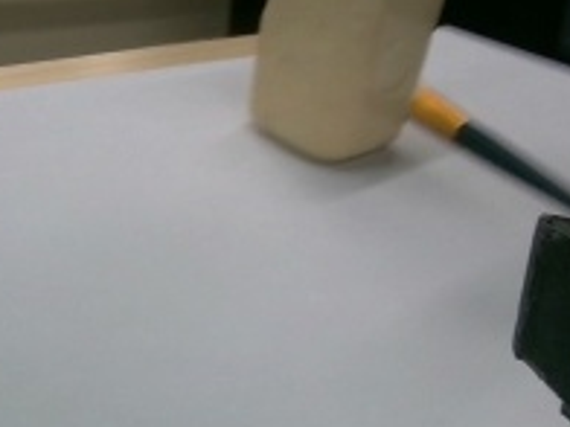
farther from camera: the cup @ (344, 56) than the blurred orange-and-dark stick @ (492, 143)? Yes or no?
No
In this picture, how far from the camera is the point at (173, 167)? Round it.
Roughly 36 centimeters.
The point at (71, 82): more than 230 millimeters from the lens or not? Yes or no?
Yes
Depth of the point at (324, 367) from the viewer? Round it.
That's 25 centimeters.
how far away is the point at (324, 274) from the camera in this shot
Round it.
Estimated at 30 centimeters.
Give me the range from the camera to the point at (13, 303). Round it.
24 centimeters from the camera.
